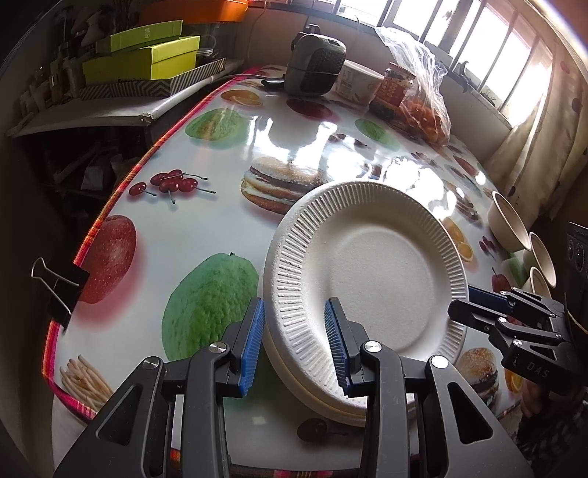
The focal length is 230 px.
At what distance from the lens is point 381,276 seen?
157 mm

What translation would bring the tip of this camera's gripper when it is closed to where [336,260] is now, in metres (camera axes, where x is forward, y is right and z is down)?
(0.024, 0.031, -0.025)

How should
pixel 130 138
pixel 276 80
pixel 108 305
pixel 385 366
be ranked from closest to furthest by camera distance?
pixel 385 366, pixel 108 305, pixel 276 80, pixel 130 138

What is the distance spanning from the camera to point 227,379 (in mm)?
65

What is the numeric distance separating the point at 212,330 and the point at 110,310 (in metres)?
0.078

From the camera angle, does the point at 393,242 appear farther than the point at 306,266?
Yes

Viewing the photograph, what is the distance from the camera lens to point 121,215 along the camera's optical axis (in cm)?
15.3

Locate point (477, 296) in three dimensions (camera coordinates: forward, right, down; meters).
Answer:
(0.150, 0.167, 0.045)

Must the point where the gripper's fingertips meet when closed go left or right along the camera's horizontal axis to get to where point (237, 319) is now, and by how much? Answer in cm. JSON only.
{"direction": "left", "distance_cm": 3.5}

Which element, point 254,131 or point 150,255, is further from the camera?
point 254,131

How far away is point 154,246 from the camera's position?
0.148 m

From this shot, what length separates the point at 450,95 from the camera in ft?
1.596

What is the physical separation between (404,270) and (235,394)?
15.0cm

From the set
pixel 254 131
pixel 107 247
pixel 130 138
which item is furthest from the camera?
pixel 130 138

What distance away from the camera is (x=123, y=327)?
0.112m

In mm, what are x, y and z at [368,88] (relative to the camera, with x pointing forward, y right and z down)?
(394, 170, -354)

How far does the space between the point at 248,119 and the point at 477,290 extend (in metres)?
0.334

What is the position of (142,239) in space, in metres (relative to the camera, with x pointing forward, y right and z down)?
(0.148, -0.117, -0.005)

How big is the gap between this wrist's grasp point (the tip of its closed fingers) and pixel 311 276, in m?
0.024

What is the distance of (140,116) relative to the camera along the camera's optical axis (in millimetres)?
247

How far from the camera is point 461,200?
0.311 meters

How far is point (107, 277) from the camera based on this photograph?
0.411 feet

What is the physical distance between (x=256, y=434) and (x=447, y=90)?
2.981ft

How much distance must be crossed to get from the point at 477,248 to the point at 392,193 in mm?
207

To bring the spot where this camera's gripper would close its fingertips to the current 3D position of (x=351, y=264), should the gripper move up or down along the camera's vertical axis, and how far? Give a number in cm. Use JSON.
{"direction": "up", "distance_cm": 2.2}

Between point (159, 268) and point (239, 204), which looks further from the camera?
point (239, 204)

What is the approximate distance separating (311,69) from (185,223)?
344mm
